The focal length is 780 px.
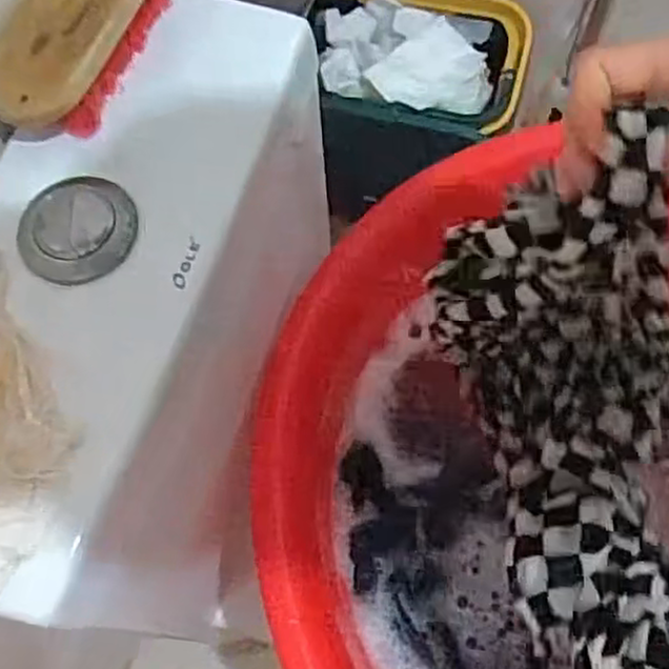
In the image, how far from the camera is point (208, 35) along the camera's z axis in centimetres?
43.3

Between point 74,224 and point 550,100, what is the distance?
0.74 m

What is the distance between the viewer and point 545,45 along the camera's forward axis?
88.0 centimetres

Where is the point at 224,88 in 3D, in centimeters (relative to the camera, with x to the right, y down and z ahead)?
(-6.0, -13.4, 42.0)

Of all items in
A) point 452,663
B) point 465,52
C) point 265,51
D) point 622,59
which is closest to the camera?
point 622,59

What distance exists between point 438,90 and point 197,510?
17.47 inches

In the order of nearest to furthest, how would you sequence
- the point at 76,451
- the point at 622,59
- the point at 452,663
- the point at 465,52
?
the point at 622,59 → the point at 76,451 → the point at 452,663 → the point at 465,52

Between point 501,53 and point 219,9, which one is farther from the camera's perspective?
point 501,53

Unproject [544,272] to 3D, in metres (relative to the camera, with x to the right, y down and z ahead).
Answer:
(0.092, -0.027, 0.345)

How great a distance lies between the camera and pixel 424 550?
0.55m

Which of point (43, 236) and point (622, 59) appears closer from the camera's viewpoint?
point (622, 59)

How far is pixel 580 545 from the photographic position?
1.184ft

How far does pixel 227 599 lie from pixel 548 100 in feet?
2.23

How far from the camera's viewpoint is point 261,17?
1.439 ft

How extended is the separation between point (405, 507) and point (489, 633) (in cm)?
9.7

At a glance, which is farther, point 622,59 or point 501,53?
point 501,53

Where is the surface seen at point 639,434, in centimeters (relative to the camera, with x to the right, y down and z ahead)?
(16.5, 5.4, 43.2)

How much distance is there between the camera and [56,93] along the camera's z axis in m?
0.38

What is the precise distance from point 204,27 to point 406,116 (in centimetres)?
28.3

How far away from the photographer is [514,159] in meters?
0.56

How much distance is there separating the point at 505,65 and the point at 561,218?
1.443 ft

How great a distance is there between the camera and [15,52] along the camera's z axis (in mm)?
376

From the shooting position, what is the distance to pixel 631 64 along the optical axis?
0.30 metres
